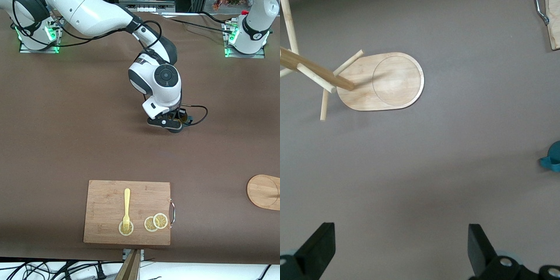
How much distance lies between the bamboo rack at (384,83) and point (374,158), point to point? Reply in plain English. Taking depth into account, the bamboo rack at (384,83) and point (374,158) are 19.0 centimetres apart.
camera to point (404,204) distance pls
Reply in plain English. The distance between the lens and point (404,204) is 58.6 centimetres.
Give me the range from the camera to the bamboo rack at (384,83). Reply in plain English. From where the picture was taken, the bamboo rack at (384,83) is about 55.8 centimetres away.
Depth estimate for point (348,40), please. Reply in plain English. By my estimate, point (348,40) is 55.6 centimetres from the camera.
